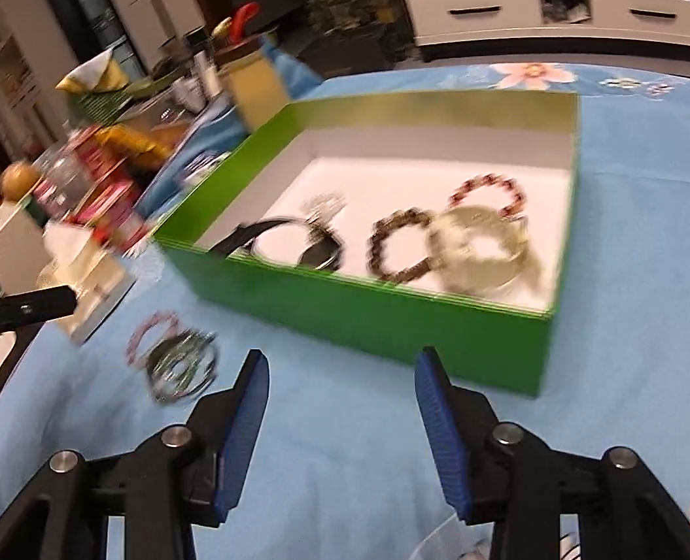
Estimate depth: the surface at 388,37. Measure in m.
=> 1.664 meters
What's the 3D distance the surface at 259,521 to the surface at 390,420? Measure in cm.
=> 9.2 centimeters
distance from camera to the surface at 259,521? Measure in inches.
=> 7.4 inches
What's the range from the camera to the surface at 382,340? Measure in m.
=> 0.214 meters
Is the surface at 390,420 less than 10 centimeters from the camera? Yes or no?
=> No
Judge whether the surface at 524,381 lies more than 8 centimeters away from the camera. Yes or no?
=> Yes
